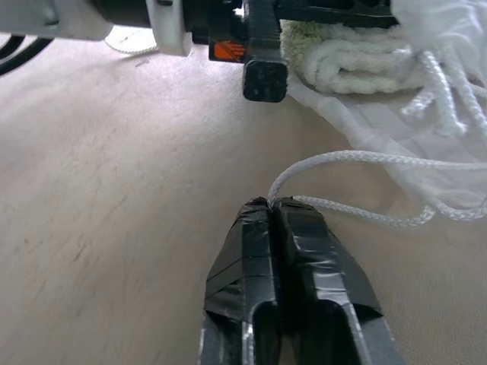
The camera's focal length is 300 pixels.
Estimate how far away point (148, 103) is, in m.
0.16
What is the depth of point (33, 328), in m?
0.09
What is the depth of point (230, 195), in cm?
11.5
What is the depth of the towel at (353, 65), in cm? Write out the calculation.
Real size ≈ 2.4 cm
Edge pixels: (352, 93), (355, 28)
Apparent size = √((355 - 352)² + (93 - 28)²) = 65 px
Depth = focal length × real size / apparent size = 300 × 2.4 / 65 = 11.1 cm
